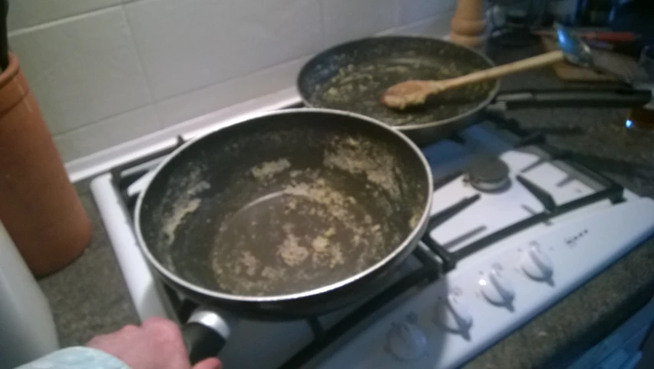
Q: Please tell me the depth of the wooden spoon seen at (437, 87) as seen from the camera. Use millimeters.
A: Approximately 877 millimetres
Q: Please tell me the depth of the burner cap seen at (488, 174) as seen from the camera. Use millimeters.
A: Approximately 808 millimetres
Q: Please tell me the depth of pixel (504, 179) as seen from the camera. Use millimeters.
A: Approximately 810 millimetres
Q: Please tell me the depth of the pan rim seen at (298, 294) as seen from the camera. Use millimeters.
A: Approximately 588 millimetres
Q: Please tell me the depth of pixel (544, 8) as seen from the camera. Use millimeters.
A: Approximately 1145 millimetres
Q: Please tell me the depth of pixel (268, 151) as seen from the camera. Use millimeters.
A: Approximately 843 millimetres
